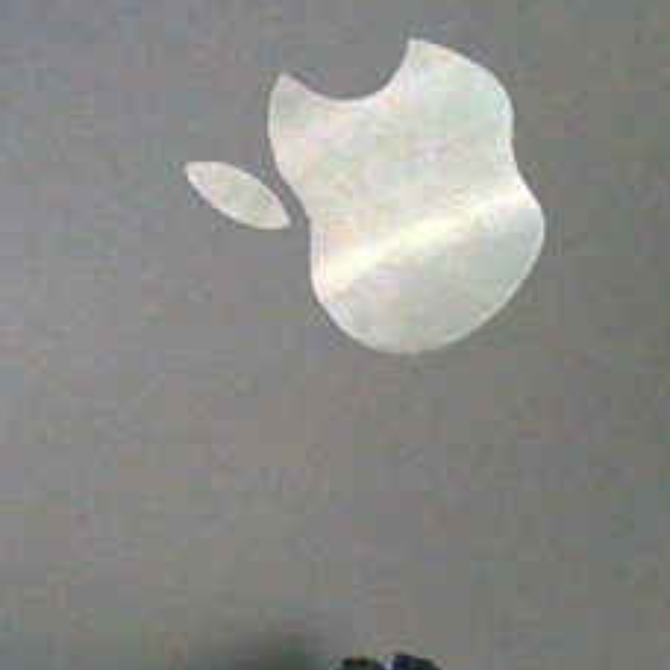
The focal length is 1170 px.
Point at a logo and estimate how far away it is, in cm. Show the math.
Location: (406, 201)
Opposite edges: (380, 88), (453, 340)
Size in pixels = √((453 - 380)² + (340 - 88)²) = 262 px
Physical size ≈ 2.7 cm
Depth = focal length · physical size / size in pixels = 1170 · 2.7 / 262 = 12.1 cm
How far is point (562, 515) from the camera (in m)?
0.125
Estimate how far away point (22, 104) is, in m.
0.103
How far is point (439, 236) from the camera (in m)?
0.121
